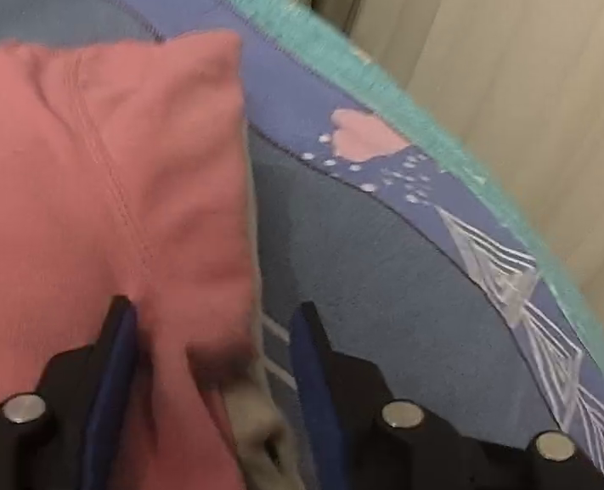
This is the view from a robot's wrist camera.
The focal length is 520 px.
Query: Which is closer to the camera if you compare the surface at (401, 341) and the surface at (18, 340)?
Result: The surface at (18, 340) is closer to the camera.
Query: How far does the surface at (578, 242) lie from the point of view of this shot?
Result: It's roughly 57.4 cm from the lens.
Query: How far away from the viewer does the surface at (15, 467) sit?
Result: Around 6.0 cm.
Query: Which is more close to camera, the surface at (312, 76) or the surface at (127, 155)?
Result: That's the surface at (127, 155).
Query: Please tell me the depth of the surface at (281, 127) as seen from the camera.
Result: Depth: 26.3 cm.
Query: What's the 3D distance the surface at (401, 341) to the surface at (18, 340)?
Result: roughly 13.3 cm
Query: Next, the distance between the surface at (312, 76) and the surface at (281, 127).
Result: It's about 7.7 cm.
